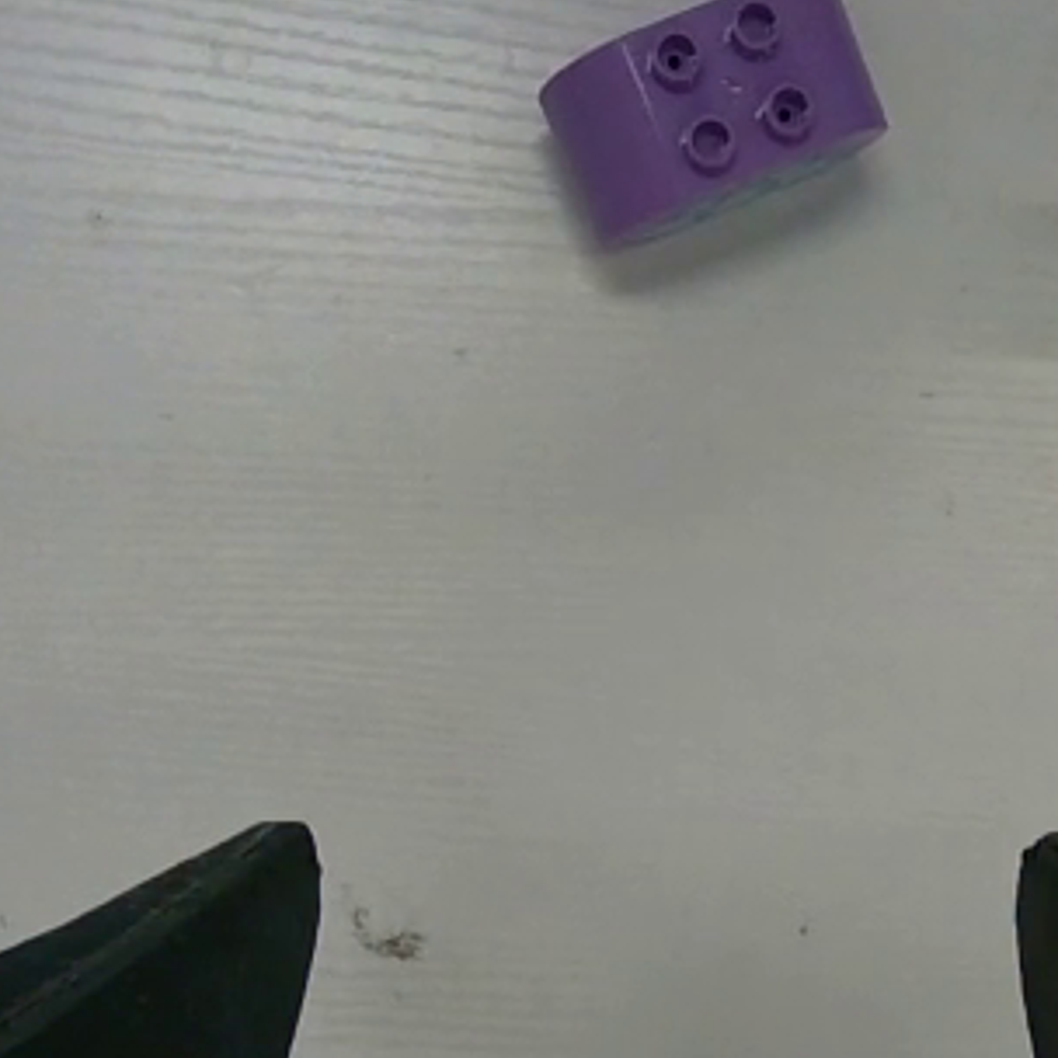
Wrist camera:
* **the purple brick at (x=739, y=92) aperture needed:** 3cm
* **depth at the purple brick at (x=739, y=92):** 25cm
